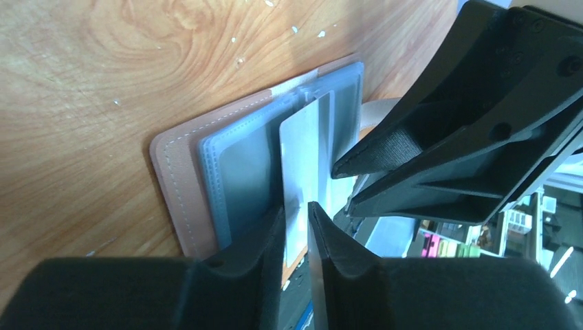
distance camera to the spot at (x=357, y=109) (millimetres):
198
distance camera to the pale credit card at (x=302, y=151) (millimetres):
148
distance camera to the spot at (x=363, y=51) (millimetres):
210
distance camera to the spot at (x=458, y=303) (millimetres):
31
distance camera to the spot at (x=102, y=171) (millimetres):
79
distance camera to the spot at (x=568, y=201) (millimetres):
3712
